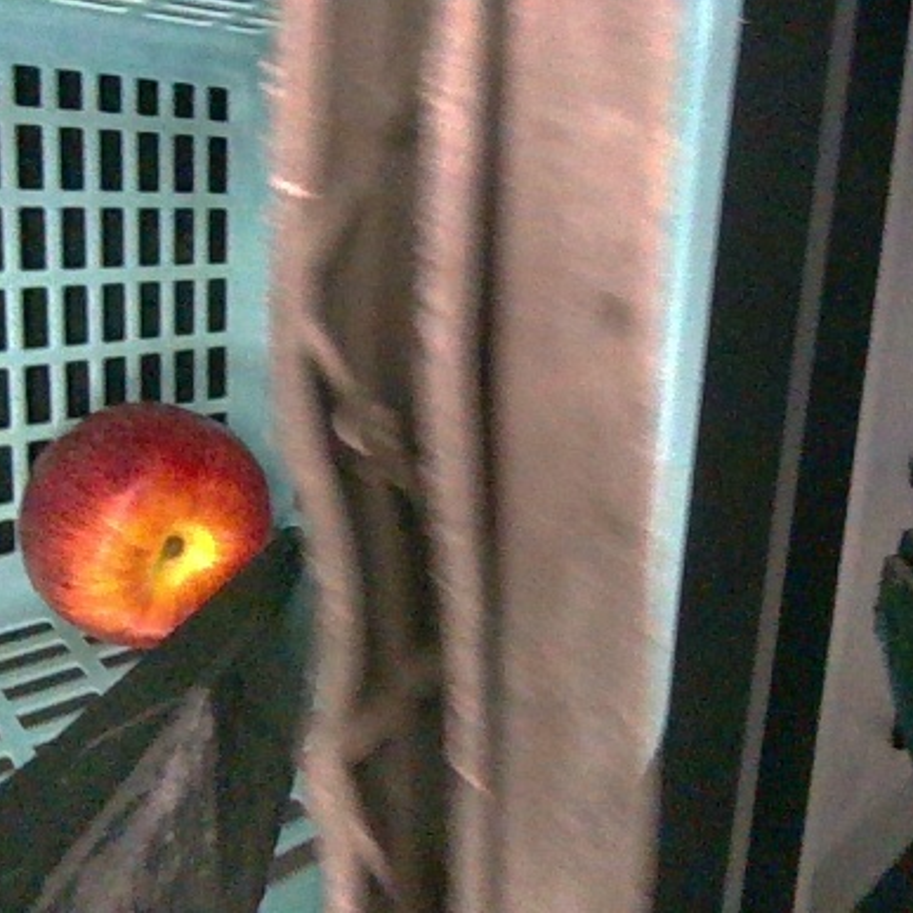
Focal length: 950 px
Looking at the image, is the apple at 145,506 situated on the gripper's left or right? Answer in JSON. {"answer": "left"}
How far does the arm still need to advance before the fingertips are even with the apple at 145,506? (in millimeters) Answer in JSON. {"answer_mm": 158}
